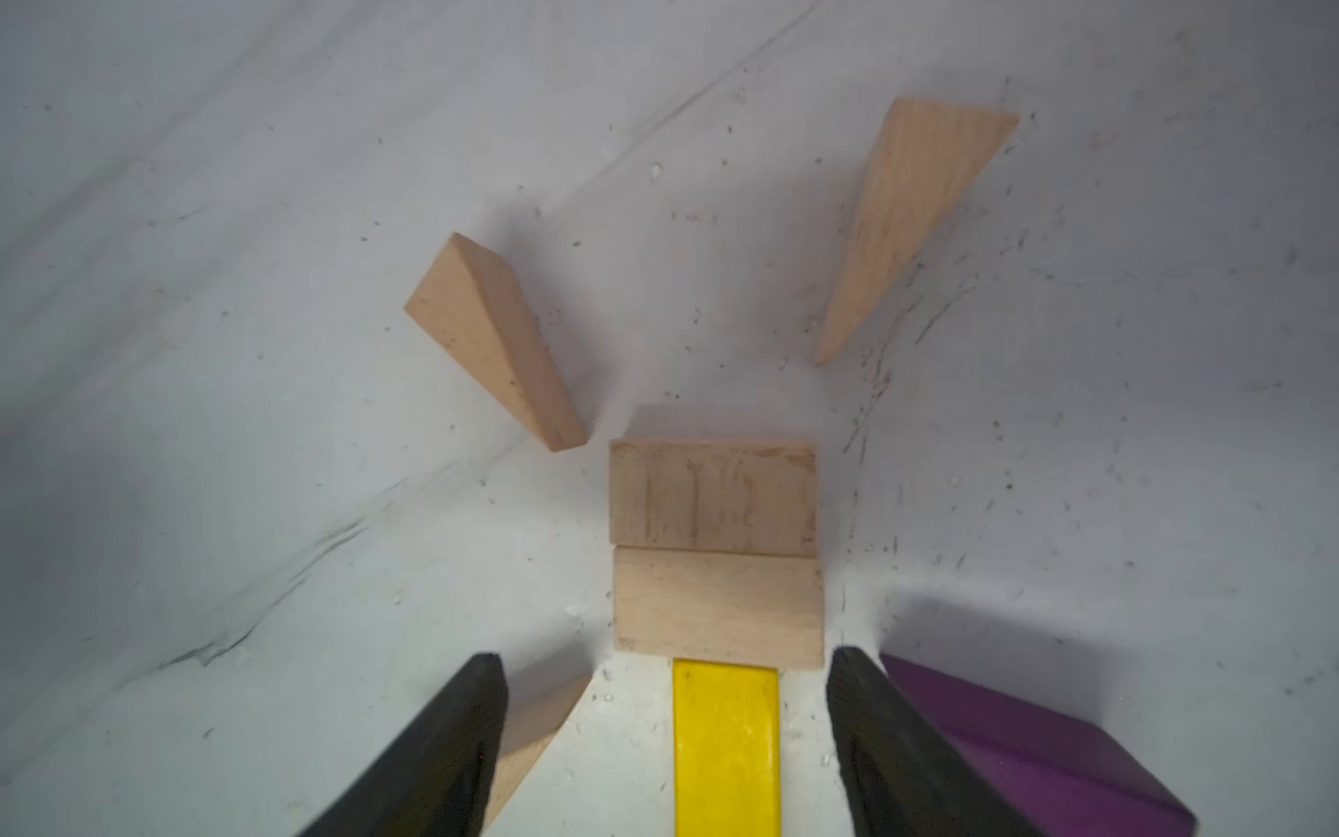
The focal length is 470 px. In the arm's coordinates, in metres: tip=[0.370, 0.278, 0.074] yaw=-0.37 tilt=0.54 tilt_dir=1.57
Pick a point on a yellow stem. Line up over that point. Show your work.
Yellow stem: at (725, 745)
Where the gripper would land: (698, 598)
Error right in the picture ≈ 0.007 m
Error up in the picture ≈ -0.041 m
Picture right, in the arm's axes = (cos(yaw), sin(yaw)) = (cos(-0.37), sin(-0.37)) = (0.932, -0.362)
Picture up, in the arm's axes = (-sin(yaw), cos(yaw)) = (0.362, 0.932)
Move = error right × picture right + error up × picture up = 0.007 × (0.932, -0.362) + (-0.041) × (0.362, 0.932) = (-0.008, -0.041) m
Target = tip + move = (0.370, 0.278) + (-0.008, -0.041) = (0.362, 0.237) m
Length of the move = √((-0.008)² + (-0.041)²) = 0.042 m
Lined up before the move (within 0.02 m)? 0.042 ≥ 0.02, so no
